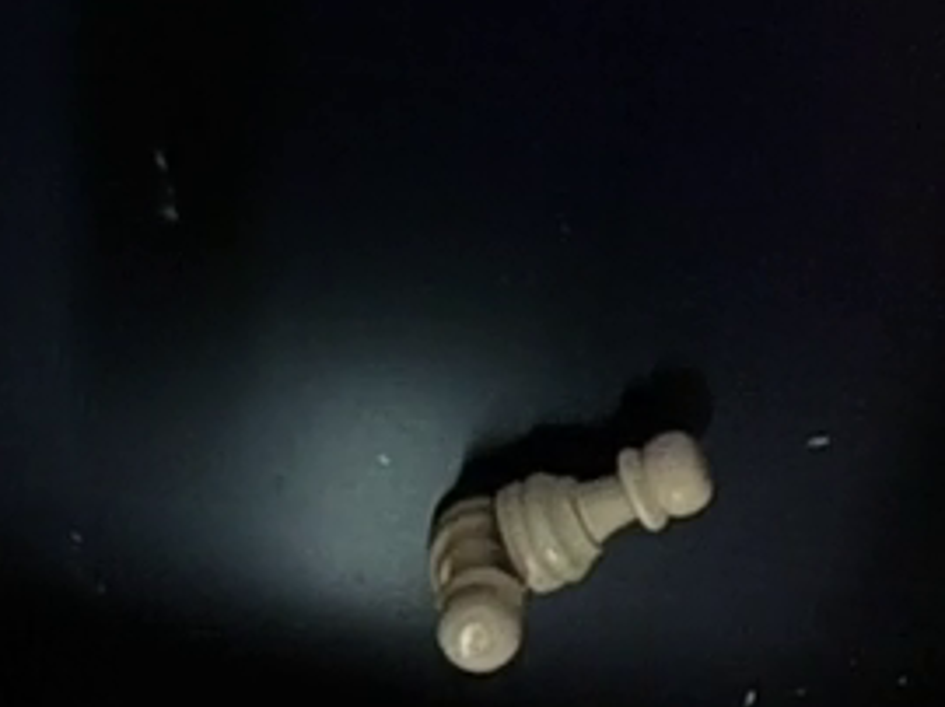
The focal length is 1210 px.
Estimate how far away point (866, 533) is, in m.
0.166
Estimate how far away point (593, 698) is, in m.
0.177
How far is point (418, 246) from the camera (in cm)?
15.7
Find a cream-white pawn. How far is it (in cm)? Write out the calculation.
Location: (558, 523)
Endpoints: (504, 546), (710, 477)
Apparent size = √((710 - 504)² + (546 - 477)²) = 217 px
True size ≈ 2.8 cm
Depth = focal length · true size / apparent size = 1210 · 2.8 / 217 = 15.6 cm
